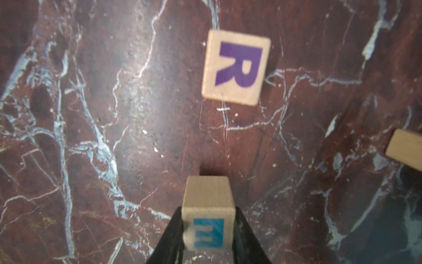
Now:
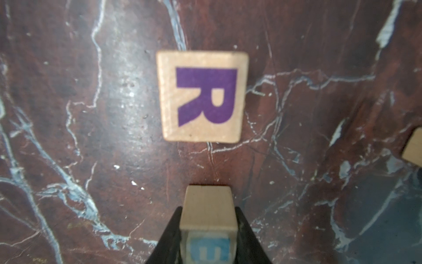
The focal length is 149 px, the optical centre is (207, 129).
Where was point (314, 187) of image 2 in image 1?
[311, 174]
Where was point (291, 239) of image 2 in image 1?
[287, 228]
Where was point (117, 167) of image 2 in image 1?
[145, 132]
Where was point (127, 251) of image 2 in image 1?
[134, 221]
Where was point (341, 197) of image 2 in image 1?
[334, 188]
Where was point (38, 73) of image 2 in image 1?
[103, 44]
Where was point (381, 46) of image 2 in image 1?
[366, 58]
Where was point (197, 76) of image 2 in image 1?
[234, 49]
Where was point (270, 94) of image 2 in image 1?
[279, 85]
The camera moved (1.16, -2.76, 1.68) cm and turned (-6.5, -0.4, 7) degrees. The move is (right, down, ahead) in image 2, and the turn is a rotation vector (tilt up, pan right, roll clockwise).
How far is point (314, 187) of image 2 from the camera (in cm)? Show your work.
Match in image 1: (311, 174)
Lens distortion: small
Corrected for the turn = (311, 174) rotated by (6.5, 0.4, -7) degrees = (314, 144)
Disparity in y = 144 − 187 = -43 px
Pixels from centre = 144 − 129 = 15 px
Depth = (focal length × move down − pixels from centre × move ahead) ÷ disparity = (149 × (-2.76) − 15 × 1.68) ÷ (-43) = (-411.24 − 25.2) ÷ (-43) = -436.44 ÷ (-43) = 10.1 cm
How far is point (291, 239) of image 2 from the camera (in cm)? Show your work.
Match in image 1: (287, 228)
Lens distortion: small, but non-square pixels can throw off triangulation
Depth by eye ≈ 12.3 cm
